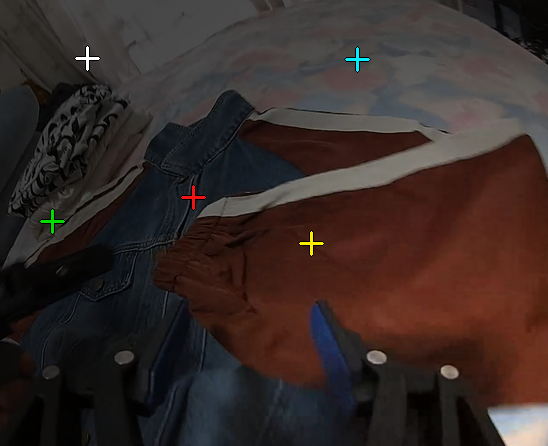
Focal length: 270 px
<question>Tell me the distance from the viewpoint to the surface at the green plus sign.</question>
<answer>The surface at the green plus sign sits about 399 millimetres away.</answer>
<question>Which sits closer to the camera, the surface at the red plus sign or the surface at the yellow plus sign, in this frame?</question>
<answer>Going with the surface at the yellow plus sign.</answer>
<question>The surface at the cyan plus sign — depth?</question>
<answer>Roughly 370 millimetres.</answer>
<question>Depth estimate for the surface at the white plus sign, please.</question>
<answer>Looks like 934 millimetres.</answer>
